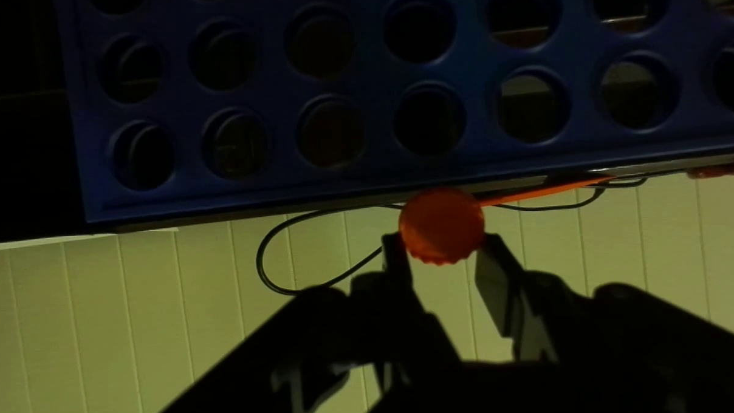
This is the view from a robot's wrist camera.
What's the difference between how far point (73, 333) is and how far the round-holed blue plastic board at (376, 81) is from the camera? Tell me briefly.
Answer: About 0.504 metres.
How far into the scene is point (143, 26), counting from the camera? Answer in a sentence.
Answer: The depth is 0.157 metres.
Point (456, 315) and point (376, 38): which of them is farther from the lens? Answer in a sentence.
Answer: Point (456, 315), it's more distant.
